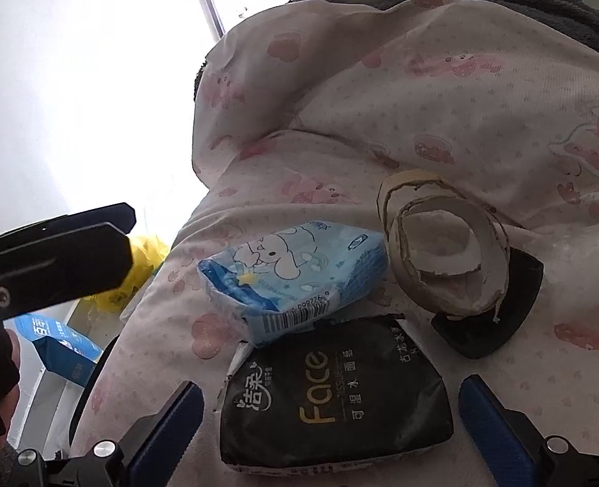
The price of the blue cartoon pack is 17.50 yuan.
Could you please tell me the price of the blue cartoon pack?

It costs 17.50 yuan.

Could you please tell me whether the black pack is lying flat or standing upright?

It is lying flat.

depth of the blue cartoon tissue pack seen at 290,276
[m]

Approx. 0.128m

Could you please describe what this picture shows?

A gripper's view of a pale pink patterned fabric with a blue cartoon pack, a black tissue pack, a worn cardboard ring and a dark object lying on it.

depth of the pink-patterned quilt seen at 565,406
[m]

Approx. 0.073m

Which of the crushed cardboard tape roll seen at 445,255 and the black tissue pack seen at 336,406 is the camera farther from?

The crushed cardboard tape roll

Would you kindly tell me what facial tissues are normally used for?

They are normally used for wiping the face, nose or hands.

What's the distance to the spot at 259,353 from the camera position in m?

Approx. 0.107m

